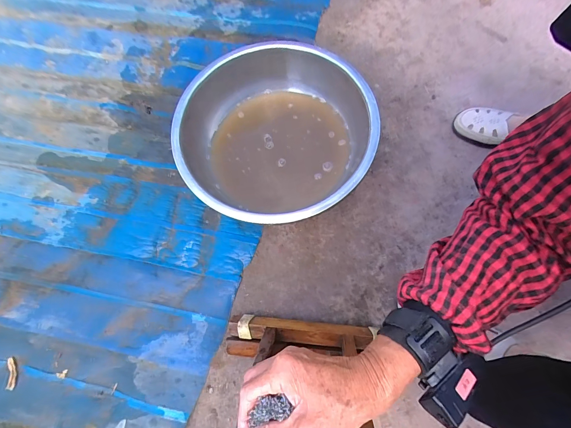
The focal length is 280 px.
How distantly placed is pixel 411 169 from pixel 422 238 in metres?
0.157

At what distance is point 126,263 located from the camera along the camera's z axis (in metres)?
0.588

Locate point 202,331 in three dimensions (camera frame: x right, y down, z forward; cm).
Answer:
(-16.0, 22.7, 54.8)

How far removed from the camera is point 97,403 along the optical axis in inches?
20.41

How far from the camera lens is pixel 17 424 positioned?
1.694 feet

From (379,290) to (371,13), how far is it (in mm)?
730

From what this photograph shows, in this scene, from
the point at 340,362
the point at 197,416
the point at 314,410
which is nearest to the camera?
the point at 314,410

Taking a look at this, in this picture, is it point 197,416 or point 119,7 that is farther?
point 119,7

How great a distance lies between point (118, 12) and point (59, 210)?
1.804ft

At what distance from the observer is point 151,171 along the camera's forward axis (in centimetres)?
66.7

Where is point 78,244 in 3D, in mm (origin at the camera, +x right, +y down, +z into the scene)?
(-449, 67, 615)

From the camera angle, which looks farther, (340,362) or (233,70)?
(233,70)

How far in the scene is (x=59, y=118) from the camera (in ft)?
2.266

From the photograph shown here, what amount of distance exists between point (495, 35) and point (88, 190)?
106.4cm

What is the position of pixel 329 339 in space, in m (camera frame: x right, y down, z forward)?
(0.077, 0.222, 0.499)

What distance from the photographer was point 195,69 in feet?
2.389

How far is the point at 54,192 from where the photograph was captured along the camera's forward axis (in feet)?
2.153

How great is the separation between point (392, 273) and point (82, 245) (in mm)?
657

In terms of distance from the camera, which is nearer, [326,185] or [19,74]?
[326,185]

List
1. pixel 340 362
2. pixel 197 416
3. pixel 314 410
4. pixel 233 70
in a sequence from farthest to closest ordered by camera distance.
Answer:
pixel 233 70, pixel 197 416, pixel 340 362, pixel 314 410

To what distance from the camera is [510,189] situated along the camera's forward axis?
0.862 feet

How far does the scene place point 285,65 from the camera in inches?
24.49

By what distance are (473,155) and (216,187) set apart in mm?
567
